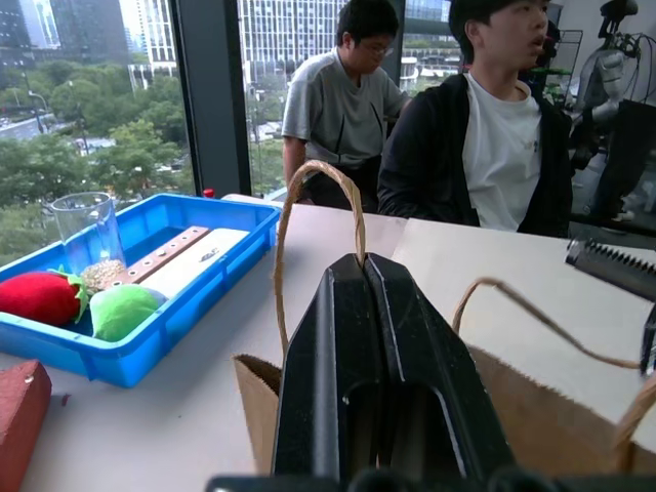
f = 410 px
Need to know if the spot at [75, 309] is further from the camera than the spot at [157, 230]. (Y/N)
N

I'm wondering how far the spot at [419, 310] is from the spot at [231, 25].
130 cm

Given the spot at [231, 25] and the spot at [419, 310], return the one closer to the camera.
The spot at [419, 310]

What's the depth of the spot at [442, 121] in this frame?
93 cm

What is the depth value of the spot at [152, 365]?
39 cm

I'm wondering how far the spot at [75, 309] is from the spot at [59, 227].
10 cm

Less than 70 cm between the lens and the spot at [59, 227]? (Y/N)
Y

